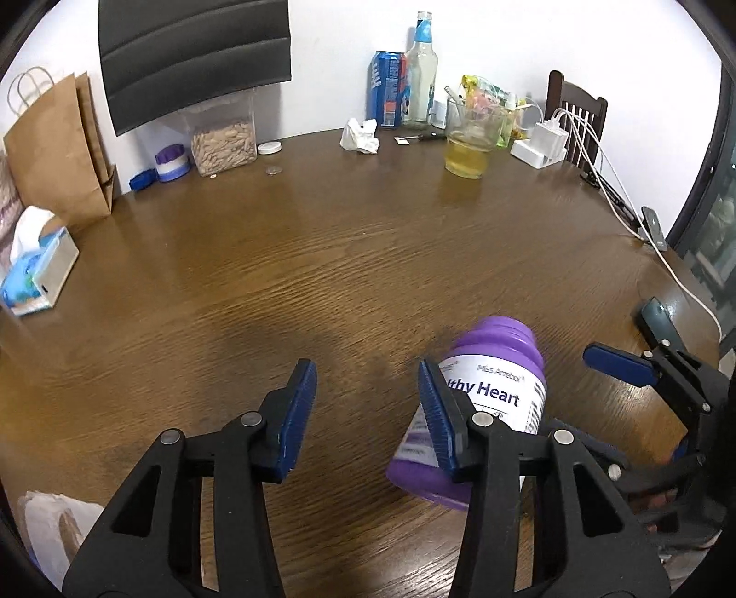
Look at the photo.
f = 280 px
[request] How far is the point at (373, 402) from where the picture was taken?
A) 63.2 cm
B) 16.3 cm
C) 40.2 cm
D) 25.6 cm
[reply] B
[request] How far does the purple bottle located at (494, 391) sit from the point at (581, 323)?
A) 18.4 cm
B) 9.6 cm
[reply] A
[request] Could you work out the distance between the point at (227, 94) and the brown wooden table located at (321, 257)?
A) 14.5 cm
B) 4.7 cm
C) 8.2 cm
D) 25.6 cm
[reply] D
